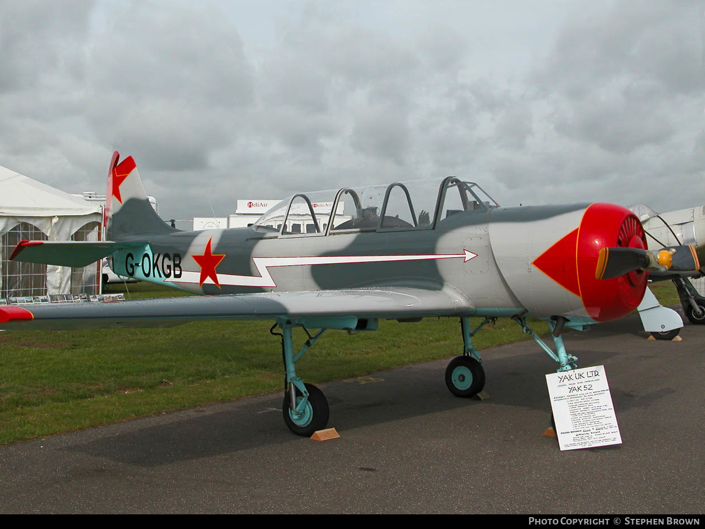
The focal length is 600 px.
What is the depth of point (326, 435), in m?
5.54
